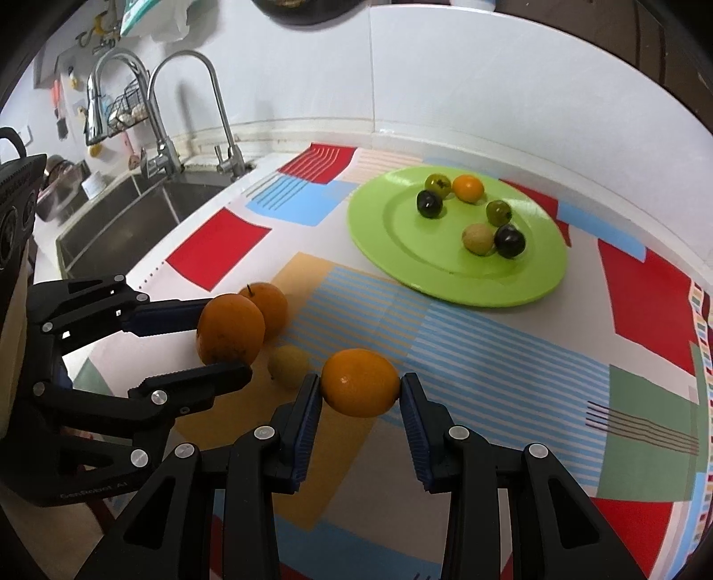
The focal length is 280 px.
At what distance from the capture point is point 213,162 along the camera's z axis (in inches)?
18.34

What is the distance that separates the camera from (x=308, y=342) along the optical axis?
187mm

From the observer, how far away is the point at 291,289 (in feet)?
0.713

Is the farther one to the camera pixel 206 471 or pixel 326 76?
pixel 326 76

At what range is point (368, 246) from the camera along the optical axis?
0.716 feet

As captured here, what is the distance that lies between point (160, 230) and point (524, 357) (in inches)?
22.22

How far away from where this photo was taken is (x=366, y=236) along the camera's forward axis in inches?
8.95

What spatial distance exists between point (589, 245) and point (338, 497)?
35.9 centimetres

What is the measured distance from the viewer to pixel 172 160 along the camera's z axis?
46.6 cm

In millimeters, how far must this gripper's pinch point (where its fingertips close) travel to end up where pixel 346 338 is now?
61

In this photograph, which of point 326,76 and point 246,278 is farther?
point 326,76

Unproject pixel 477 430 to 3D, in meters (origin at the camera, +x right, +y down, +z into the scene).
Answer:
(0.070, 0.074, 0.142)

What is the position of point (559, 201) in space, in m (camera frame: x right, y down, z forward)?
(0.254, -0.135, 0.265)

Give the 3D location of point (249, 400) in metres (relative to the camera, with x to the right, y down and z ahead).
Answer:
(-0.072, 0.060, 0.160)

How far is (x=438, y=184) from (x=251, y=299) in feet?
0.729

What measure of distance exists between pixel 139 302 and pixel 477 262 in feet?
0.808

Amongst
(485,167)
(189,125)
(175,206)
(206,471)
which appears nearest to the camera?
(206,471)

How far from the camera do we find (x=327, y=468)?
0.135 metres

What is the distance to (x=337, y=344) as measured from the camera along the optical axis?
184mm

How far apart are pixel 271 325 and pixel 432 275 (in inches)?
4.76

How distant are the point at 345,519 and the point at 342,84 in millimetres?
477

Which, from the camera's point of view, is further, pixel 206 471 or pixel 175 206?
pixel 175 206

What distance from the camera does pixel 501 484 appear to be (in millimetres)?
63

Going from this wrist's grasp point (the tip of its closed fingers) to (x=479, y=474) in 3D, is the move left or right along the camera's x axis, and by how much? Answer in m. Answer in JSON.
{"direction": "right", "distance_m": 0.030}

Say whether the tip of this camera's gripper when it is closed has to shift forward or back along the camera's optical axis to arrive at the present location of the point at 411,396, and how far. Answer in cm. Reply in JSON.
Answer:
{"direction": "back", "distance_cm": 2.9}

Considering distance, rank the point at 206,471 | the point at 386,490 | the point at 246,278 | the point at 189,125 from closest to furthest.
1. the point at 206,471
2. the point at 386,490
3. the point at 246,278
4. the point at 189,125

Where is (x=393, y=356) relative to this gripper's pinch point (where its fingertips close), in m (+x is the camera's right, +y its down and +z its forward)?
(0.020, -0.004, 0.047)
